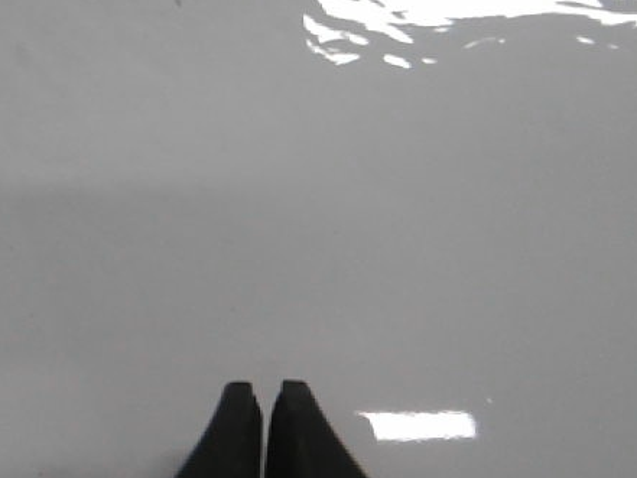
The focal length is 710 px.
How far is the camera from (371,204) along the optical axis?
15.7 centimetres

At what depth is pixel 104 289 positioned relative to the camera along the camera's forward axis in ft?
0.51

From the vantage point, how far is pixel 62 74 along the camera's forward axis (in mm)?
161

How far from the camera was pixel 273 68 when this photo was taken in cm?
16.1

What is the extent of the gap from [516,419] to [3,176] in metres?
0.12

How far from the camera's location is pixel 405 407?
0.496 ft

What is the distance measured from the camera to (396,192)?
0.16 m

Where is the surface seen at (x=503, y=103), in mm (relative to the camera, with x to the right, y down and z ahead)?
(40, -30, 159)

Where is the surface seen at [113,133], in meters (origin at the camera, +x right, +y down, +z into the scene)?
(-0.047, -0.024, 0.160)

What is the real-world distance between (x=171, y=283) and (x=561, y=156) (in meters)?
0.09

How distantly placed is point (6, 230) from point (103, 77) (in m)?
0.04

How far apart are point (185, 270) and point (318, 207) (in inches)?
1.28

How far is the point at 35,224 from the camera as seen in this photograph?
0.517 ft

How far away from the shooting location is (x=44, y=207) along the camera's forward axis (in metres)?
0.16

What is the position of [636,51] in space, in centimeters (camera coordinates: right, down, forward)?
(6.8, -4.1, 16.0)

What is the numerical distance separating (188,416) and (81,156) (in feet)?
0.21

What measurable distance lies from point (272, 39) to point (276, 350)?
0.07 metres

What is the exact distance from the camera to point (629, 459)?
0.490 feet
